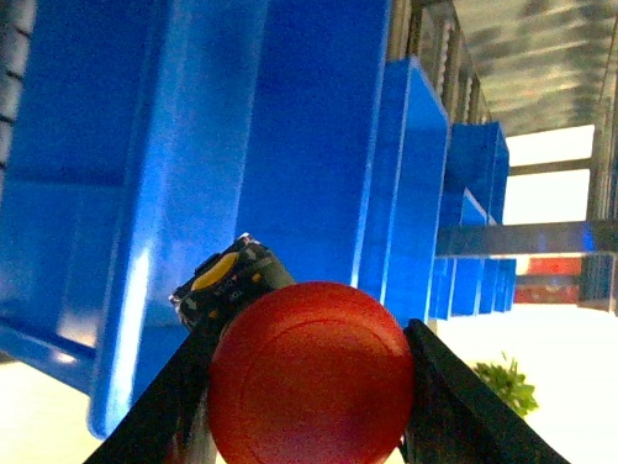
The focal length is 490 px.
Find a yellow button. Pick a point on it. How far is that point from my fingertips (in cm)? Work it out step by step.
Where the fingertips would meet: pixel (301, 331), depth ≈ 10.2 cm
Yellow button: pixel (216, 273), depth ≈ 11.2 cm
Forward = object depth - fingertip depth = 11.2 - 10.2 = 1.0 cm
Right of the fingertips ≈ -1.8 cm
Down from the fingertips ≈ -1.1 cm
Distance = √(forward² + right² + down²) = √(1.0² + (-1.8)² + (-1.1)²) = 2.3 cm
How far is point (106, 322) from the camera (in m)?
0.252
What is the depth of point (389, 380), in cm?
8.3
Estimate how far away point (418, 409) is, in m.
0.076
